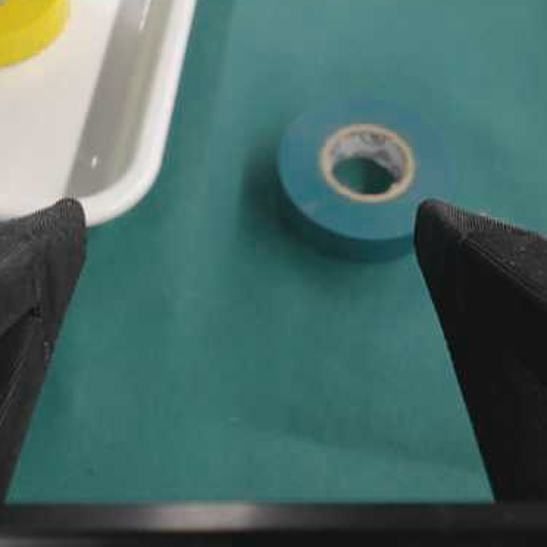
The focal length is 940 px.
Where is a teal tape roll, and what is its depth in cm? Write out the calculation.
Position in the image: (352, 224)
Edge pixels: (281, 180), (450, 180)
Size in the image = 450 − 281 = 169 px
Actual size ≈ 6.7 cm
Depth = focal length × actual size / size in the image = 940 × 6.7 / 169 = 37.3 cm
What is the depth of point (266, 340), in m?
0.349
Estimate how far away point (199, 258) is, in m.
0.368
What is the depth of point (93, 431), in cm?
32.6
